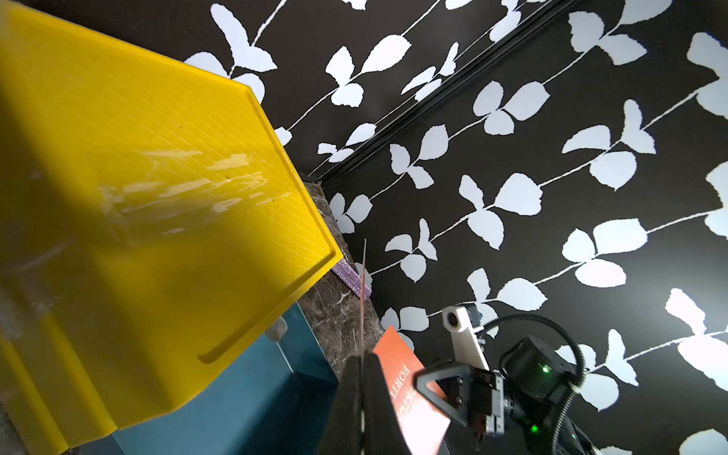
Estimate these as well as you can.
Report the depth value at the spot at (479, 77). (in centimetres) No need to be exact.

68 centimetres

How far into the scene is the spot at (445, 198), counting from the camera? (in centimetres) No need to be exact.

73 centimetres

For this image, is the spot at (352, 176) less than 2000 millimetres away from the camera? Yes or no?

yes

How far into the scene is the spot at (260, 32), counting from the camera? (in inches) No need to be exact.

14 inches

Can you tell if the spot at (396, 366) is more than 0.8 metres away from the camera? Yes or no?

no

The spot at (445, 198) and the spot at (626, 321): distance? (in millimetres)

471 millimetres

